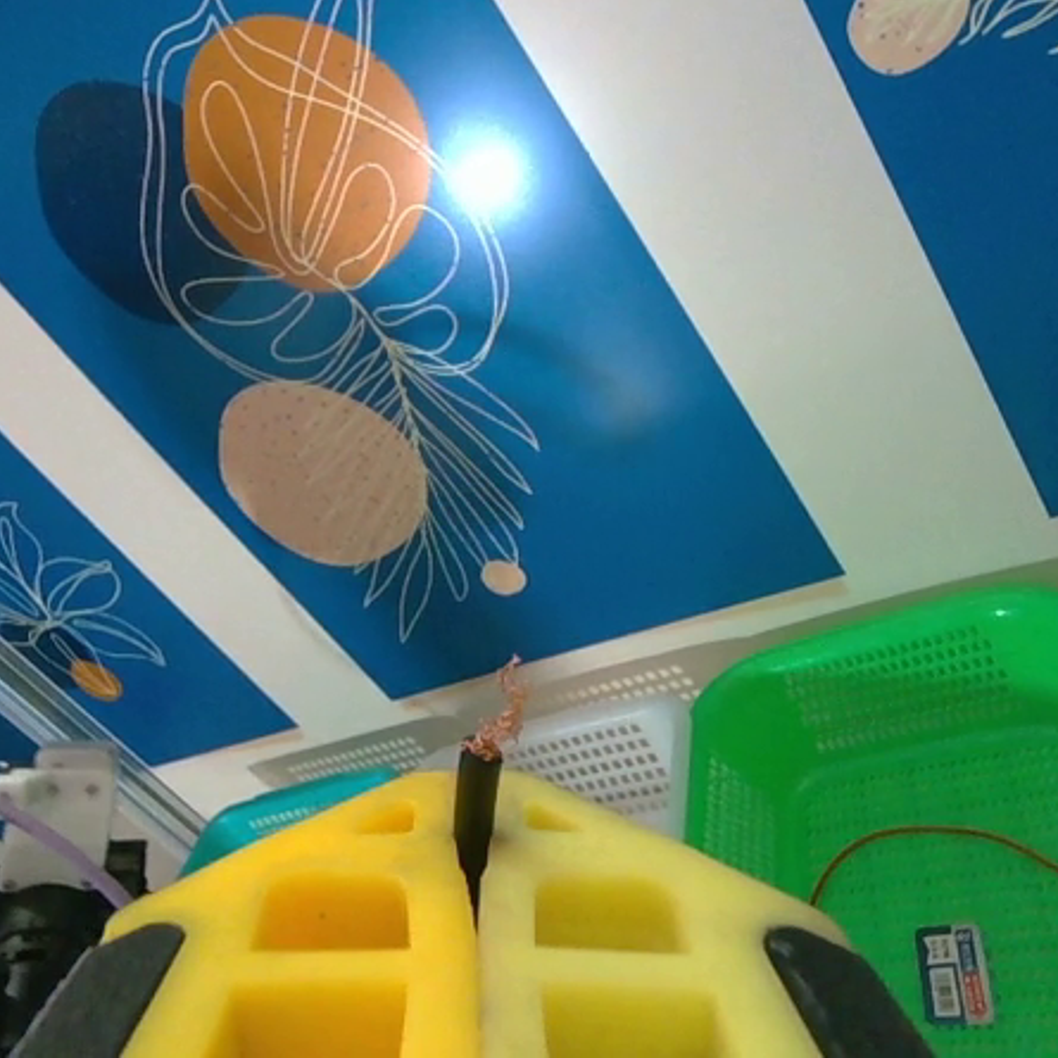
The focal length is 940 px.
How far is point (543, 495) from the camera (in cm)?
65.3
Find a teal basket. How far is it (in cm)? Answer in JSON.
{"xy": [279, 802], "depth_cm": 88.6}
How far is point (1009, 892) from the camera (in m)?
0.528
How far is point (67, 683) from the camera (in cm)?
99.2
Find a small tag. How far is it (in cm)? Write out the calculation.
Pixel: (949, 952)
Edges: (923, 981), (989, 971)
Size in pixels = √((989 - 923)² + (981 - 971)²) = 67 px
True size ≈ 3.4 cm
Depth = focal length × true size / size in pixels = 940 × 3.4 / 67 = 47.7 cm
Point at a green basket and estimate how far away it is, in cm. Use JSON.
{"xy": [985, 712], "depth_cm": 60.3}
